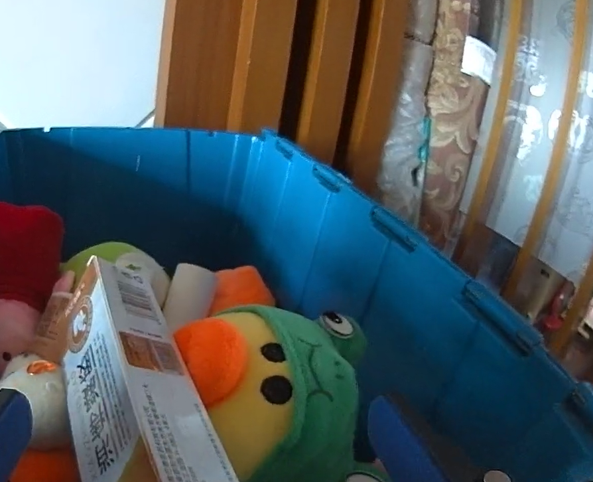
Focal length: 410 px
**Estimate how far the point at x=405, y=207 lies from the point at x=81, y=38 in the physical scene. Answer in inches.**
Looks like 28.8 in.

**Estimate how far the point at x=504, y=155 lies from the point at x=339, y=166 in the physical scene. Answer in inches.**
Looks like 23.0 in.

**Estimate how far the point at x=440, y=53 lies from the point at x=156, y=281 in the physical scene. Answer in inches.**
Looks like 34.1 in.

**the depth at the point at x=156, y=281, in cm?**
I'd say 36.8 cm.

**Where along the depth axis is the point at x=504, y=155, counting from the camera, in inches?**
Estimated at 42.6 in.

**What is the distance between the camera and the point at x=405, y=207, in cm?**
It's roughly 89.8 cm from the lens.

